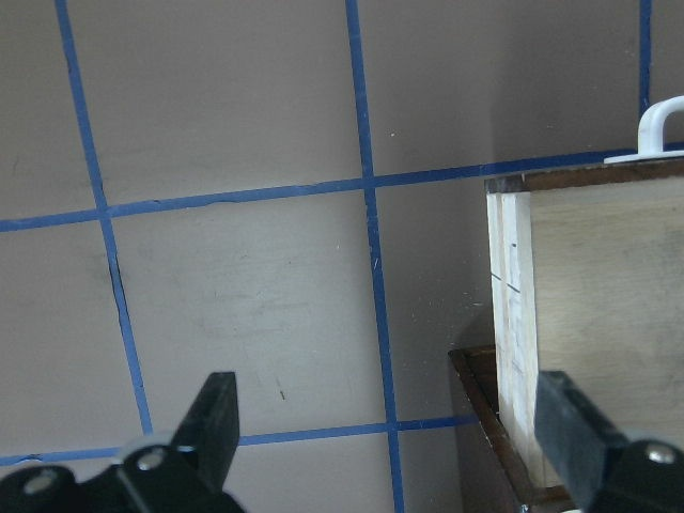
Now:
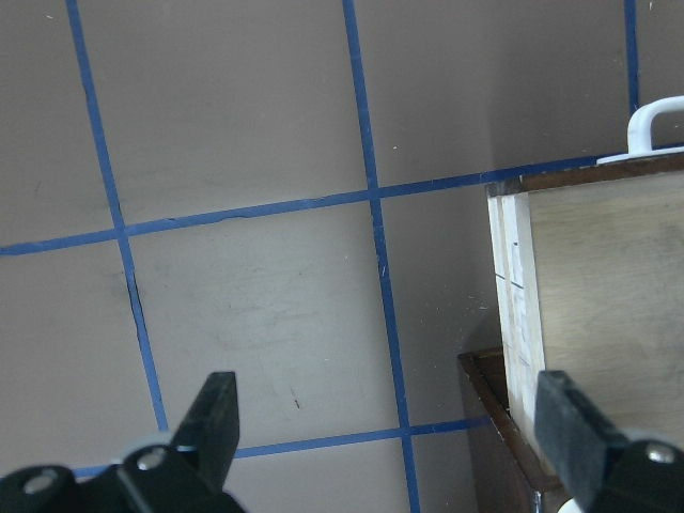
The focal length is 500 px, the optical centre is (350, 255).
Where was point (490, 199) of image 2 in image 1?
[489, 195]
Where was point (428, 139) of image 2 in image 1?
[427, 127]
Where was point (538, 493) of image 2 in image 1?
[525, 506]
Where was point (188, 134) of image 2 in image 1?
[176, 112]
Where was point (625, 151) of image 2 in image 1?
[634, 150]
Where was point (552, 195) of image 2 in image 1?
[554, 193]
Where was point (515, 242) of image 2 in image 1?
[514, 243]
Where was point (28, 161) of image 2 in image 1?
[6, 135]
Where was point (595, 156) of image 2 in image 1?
[602, 152]
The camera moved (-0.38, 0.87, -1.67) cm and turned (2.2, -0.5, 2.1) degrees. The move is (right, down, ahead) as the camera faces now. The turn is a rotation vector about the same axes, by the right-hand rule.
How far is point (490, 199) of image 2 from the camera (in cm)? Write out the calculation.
Match in image 1: (489, 195)
Lens distortion: small
With the camera's turn undone = (489, 195) rotated by (-2.2, 0.5, -2.1) degrees = (491, 209)
Parallax in y = 209 - 199 = 10 px
Pixels from centre = 209 - 255 = -46 px
Depth = (focal length · move down - pixels from centre · move ahead) / parallax = (500 · 0.87 - (-46) · (-1.67)) / 10 = (435 - 76.82) / 10 = 358.18 / 10 = 35.8 cm
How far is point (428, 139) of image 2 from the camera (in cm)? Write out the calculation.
Match in image 1: (427, 127)
Lens distortion: small
With the camera's turn undone = (427, 127) rotated by (-2.2, 0.5, -2.1) degrees = (426, 144)
Parallax in y = 144 - 139 = 5 px, too small to triangulate
Depth by eye ≈ 44.6 cm
